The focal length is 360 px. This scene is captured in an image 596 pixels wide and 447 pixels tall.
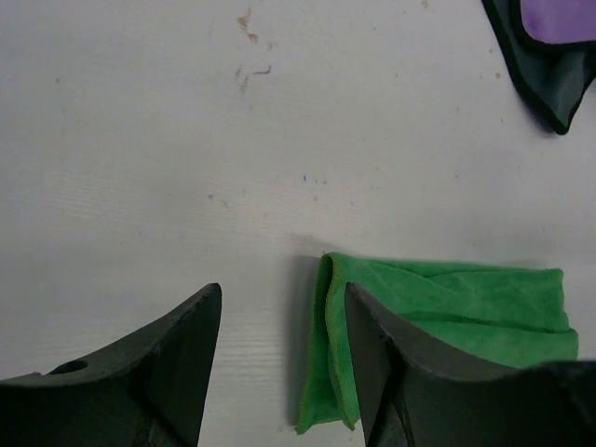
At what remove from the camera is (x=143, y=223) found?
254 mm

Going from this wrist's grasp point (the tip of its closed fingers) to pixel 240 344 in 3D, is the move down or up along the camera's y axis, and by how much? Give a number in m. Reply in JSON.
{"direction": "down", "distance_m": 0.065}

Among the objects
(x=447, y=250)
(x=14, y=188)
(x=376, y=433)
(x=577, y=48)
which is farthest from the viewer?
(x=577, y=48)

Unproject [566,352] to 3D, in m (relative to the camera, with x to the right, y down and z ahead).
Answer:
(0.250, 0.120, 0.342)

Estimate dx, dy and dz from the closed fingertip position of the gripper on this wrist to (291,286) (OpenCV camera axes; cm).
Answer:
(-0.2, 2.3, 14.3)

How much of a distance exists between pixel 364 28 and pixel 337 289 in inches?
9.17

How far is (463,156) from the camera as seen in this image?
0.358 meters

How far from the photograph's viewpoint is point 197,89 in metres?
0.271

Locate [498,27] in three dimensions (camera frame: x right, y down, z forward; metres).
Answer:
(0.206, -0.211, 0.379)

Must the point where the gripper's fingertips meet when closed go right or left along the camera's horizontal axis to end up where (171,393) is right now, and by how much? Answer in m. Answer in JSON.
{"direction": "left", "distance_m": 0.024}

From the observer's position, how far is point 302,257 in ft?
0.968

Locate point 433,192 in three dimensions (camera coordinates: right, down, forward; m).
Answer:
(0.123, -0.032, 0.344)

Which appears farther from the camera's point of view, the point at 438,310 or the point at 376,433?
the point at 438,310

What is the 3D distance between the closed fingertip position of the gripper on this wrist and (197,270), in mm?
137

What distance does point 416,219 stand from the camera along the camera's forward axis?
1.101 ft

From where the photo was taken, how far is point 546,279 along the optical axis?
35.7 centimetres

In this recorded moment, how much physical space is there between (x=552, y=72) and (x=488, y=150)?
120mm

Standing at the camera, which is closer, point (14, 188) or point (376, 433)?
point (376, 433)

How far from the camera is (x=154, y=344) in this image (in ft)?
0.279

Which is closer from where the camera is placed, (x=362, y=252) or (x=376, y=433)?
(x=376, y=433)

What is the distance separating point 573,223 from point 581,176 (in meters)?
0.057

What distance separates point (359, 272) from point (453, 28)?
26.9 cm

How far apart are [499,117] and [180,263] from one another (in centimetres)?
34.6

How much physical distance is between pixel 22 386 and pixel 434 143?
357 millimetres

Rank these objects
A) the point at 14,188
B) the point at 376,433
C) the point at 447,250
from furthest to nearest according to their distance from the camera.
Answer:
the point at 447,250, the point at 14,188, the point at 376,433

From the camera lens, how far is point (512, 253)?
37.7 centimetres

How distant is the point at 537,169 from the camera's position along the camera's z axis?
39.5cm
